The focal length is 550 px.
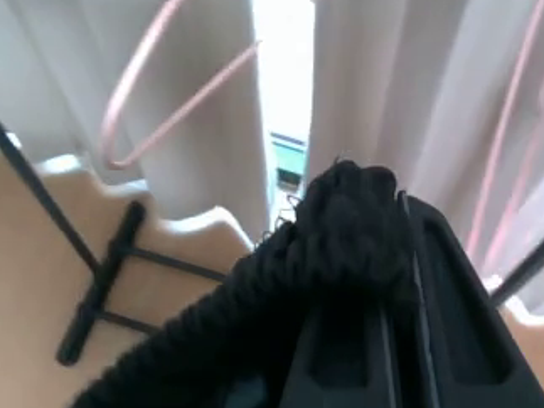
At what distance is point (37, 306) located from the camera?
1312 mm

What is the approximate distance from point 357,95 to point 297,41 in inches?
4.53

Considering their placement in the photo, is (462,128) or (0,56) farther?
(0,56)

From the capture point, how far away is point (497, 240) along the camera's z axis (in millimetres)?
956

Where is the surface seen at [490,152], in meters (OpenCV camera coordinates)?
(0.348, -0.082, 0.837)

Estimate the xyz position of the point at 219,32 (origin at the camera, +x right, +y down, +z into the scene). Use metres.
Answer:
(-0.069, -0.240, 0.808)

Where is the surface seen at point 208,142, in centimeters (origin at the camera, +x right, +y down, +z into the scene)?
(-12.0, -12.0, 112.7)

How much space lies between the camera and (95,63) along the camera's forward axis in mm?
988

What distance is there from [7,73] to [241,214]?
54.1cm

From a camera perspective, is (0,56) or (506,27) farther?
(0,56)

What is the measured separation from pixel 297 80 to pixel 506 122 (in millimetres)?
324

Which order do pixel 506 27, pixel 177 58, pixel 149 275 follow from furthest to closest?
1. pixel 149 275
2. pixel 177 58
3. pixel 506 27

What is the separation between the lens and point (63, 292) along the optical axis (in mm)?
1327

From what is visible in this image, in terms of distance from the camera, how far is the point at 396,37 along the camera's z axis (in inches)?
28.32

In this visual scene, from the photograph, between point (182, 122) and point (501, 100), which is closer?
point (501, 100)

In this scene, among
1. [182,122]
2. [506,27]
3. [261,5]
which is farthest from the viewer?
[182,122]

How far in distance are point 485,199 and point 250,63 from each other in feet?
1.505

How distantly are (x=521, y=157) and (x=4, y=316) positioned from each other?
113.9 centimetres

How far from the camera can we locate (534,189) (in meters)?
0.796

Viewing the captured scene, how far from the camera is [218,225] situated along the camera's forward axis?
1397 mm

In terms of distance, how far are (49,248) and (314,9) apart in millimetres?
991

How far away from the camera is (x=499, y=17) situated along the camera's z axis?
1.941 feet

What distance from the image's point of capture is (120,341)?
1261mm
